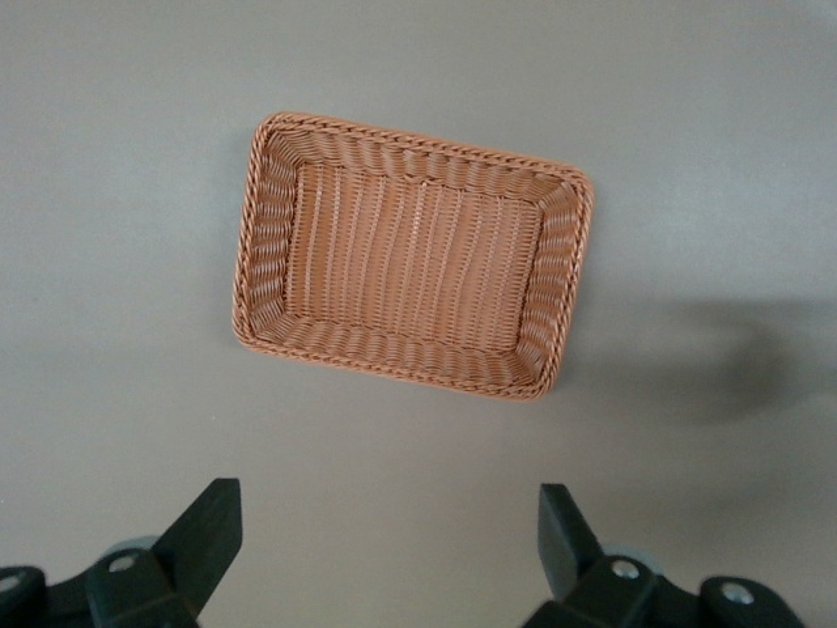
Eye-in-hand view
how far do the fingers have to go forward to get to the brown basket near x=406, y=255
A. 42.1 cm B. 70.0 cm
A. 42.1 cm

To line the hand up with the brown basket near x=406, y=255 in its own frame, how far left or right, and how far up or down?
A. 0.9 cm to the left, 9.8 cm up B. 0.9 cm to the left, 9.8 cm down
A. 0.9 cm to the left, 9.8 cm up

